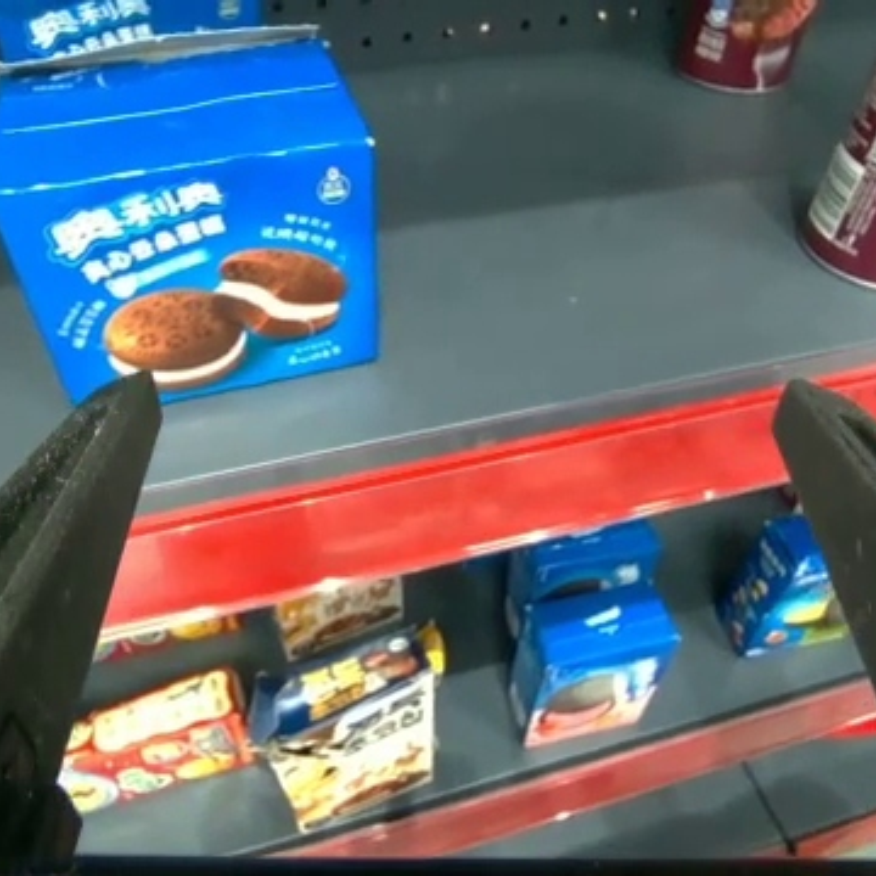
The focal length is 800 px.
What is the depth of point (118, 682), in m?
0.61
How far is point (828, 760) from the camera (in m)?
0.97
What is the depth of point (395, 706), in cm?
49.2
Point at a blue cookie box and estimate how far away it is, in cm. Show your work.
Pixel: (195, 154)
Opposite edges: (5, 243), (373, 206)
Size in pixels = √((373 − 5)² + (243 − 206)²) = 370 px
True size ≈ 10.8 cm
Distance = focal length × true size / size in pixels = 800 × 10.8 / 370 = 23.4 cm
